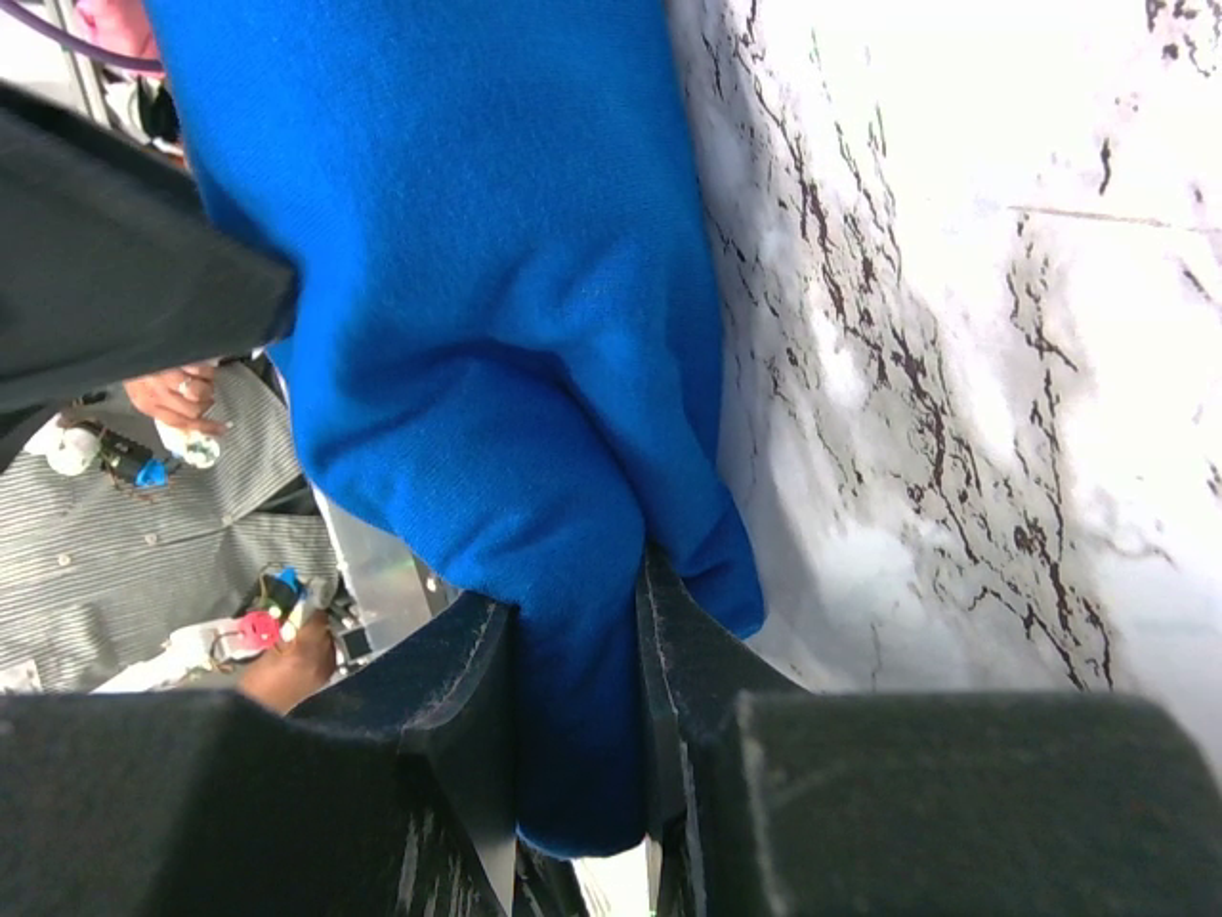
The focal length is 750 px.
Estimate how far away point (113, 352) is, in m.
0.10
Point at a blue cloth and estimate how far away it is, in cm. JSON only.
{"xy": [468, 170], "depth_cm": 10.1}
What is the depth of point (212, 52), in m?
0.10
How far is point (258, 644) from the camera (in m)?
0.87
